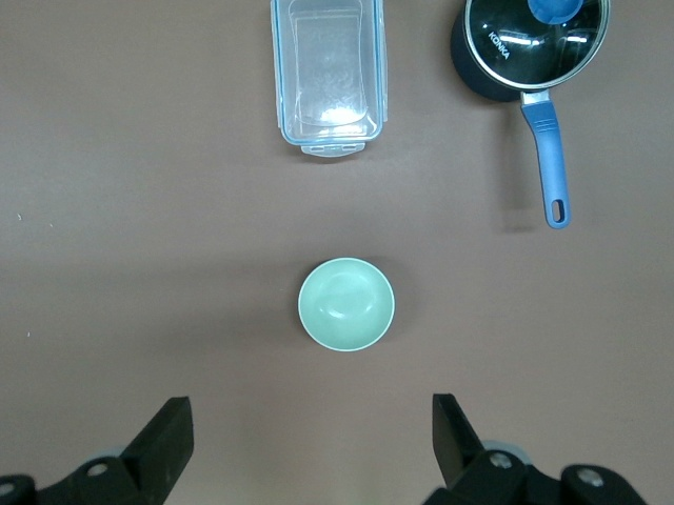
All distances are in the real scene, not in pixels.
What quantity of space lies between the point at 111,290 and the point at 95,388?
166 mm

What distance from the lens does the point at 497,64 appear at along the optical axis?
0.511 meters

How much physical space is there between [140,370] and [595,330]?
2.344ft

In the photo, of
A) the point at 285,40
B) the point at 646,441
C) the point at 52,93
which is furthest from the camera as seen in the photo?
the point at 646,441

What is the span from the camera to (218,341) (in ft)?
2.083

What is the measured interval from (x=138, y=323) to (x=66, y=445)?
0.248 m

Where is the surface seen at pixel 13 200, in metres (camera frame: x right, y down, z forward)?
(-0.491, -0.081, 0.607)

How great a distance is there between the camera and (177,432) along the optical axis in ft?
0.443

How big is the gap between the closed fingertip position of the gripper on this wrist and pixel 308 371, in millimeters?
494

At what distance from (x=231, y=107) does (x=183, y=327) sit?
0.341 meters

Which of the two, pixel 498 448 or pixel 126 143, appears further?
pixel 498 448

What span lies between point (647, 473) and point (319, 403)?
543 mm

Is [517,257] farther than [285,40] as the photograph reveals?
Yes

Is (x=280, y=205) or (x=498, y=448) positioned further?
(x=498, y=448)

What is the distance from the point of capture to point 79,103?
0.588 meters

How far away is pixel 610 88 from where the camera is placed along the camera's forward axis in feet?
1.883

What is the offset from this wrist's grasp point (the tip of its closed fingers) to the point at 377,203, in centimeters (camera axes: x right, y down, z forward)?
(6.7, -13.4, 43.9)

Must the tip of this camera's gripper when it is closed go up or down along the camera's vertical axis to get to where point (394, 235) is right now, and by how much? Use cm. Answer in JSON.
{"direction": "up", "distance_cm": 8.8}

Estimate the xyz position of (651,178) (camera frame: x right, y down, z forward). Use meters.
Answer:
(0.456, -0.111, 0.590)

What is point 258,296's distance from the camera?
24.59 inches

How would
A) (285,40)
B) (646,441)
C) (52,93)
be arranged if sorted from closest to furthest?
(285,40), (52,93), (646,441)

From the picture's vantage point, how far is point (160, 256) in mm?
617

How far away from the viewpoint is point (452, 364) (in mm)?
635

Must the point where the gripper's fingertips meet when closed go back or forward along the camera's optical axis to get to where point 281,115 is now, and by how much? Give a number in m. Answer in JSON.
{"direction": "forward", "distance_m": 0.361}

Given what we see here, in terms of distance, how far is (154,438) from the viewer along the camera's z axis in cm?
11.9

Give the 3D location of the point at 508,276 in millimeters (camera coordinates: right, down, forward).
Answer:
(255, 33, 614)

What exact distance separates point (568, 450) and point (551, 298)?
0.844ft
